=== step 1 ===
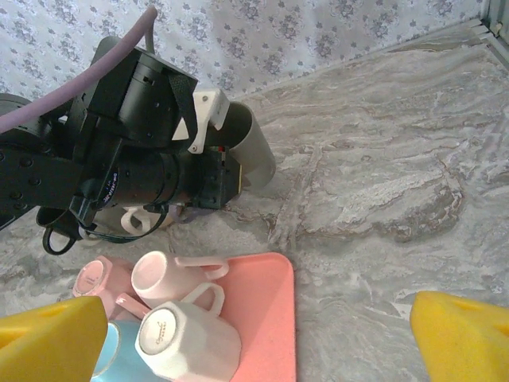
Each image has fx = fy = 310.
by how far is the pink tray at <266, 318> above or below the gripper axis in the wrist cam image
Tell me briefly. About 23.9 cm down.
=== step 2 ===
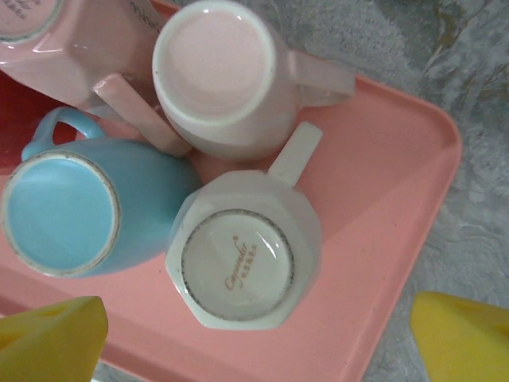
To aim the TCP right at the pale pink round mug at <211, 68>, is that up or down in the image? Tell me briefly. Needs to go up.
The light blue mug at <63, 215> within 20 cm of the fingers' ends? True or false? True
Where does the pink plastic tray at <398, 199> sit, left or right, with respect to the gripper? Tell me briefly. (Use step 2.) From what I can see, right.
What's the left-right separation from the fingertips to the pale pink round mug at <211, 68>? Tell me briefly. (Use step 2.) Approximately 2.0 cm left.
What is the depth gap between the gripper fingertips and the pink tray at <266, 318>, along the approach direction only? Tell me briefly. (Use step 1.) Approximately 21.4 cm.
